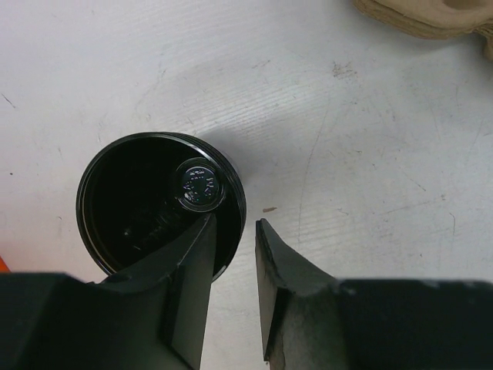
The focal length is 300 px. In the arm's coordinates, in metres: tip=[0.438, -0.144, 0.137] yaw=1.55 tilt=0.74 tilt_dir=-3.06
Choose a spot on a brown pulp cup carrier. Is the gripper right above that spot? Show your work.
Brown pulp cup carrier: pixel (437, 19)
Going straight down, the gripper lands at: (253, 187)
Gap right in the picture ≈ 0.111 m
Gap up in the picture ≈ 0.110 m
Picture right, in the arm's axes = (cos(yaw), sin(yaw)) = (cos(1.55), sin(1.55)) = (0.021, 1.000)
Picture up, in the arm's axes = (-sin(yaw), cos(yaw)) = (-1.000, 0.021)
Move = gap right × picture right + gap up × picture up = 0.111 × (0.021, 1.000) + 0.110 × (-1.000, 0.021) = (-0.108, 0.113) m
Target = tip + move = (0.438, -0.144) + (-0.108, 0.113) = (0.330, -0.031) m
Distance to move = √((-0.108)² + 0.113²) = 0.156 m
Lined up (within 0.02 m)? 0.156 ≥ 0.02, so no
